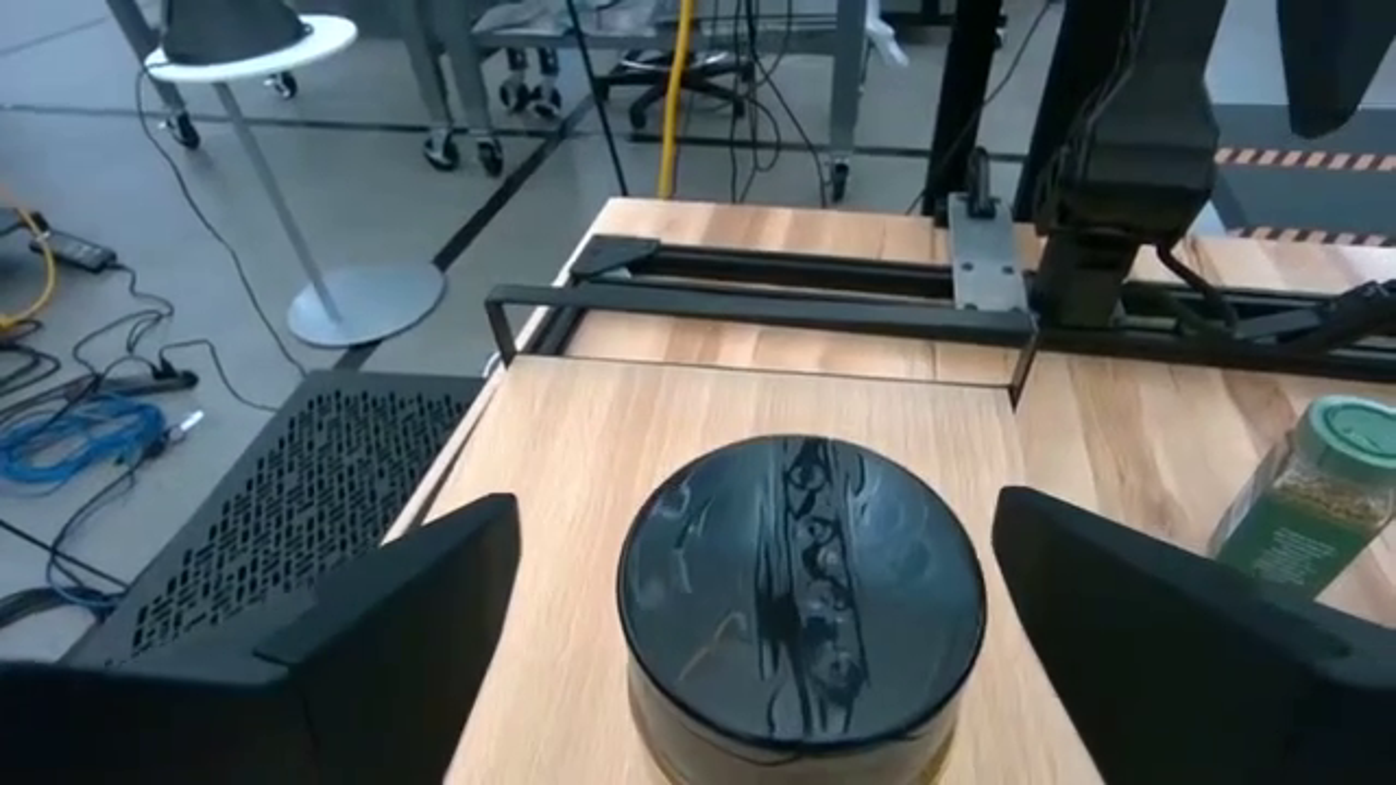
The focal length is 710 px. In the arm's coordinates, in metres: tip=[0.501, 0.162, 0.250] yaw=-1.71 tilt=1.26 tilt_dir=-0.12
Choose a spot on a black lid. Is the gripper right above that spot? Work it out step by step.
Black lid: pixel (797, 570)
Where the gripper would land: (768, 523)
Gap right in the picture: about 0.002 m
Gap up in the picture: about -0.022 m
Picture right, in the arm's axes = (cos(yaw), sin(yaw)) = (cos(-1.71), sin(-1.71)) = (-0.139, -0.990)
Picture up, in the arm's axes = (-sin(yaw), cos(yaw)) = (0.990, -0.139)
Move = gap right * picture right + gap up * picture up = 0.002 * (-0.139, -0.990) + (-0.022) * (0.990, -0.139) = (-0.022, 0.001) m
Goal = tip + move = (0.501, 0.162) + (-0.022, 0.001) = (0.479, 0.163) m
Distance to move = sqrt((-0.022)^2 + 0.001^2) = 0.022 m
Lined up (within 0.02 m)? 0.022 >= 0.02, so no
